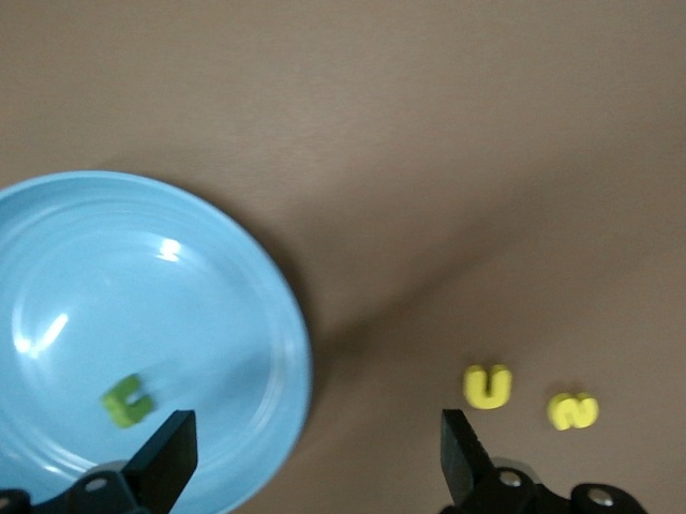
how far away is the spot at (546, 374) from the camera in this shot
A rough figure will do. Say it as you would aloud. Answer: ten inches
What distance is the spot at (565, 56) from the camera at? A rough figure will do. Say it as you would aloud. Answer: eight inches
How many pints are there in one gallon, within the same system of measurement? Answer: Eight pints
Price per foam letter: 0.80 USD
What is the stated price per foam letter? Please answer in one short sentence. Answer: The stated price per foam letter is 0.80 USD.
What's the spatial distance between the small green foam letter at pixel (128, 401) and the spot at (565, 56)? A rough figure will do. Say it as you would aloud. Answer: twelve inches
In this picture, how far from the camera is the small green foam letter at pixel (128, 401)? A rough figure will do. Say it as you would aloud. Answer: nine inches
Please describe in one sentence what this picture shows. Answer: The picture shows a blue plate holding a small green letter-shaped piece, with two small yellow letter-shaped pieces lying to its right on a brown surface and dark gripper parts visible at the bottom edge.
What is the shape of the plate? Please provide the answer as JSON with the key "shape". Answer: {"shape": "round"}
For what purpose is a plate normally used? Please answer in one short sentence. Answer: A plate is normally used for serving or holding food.
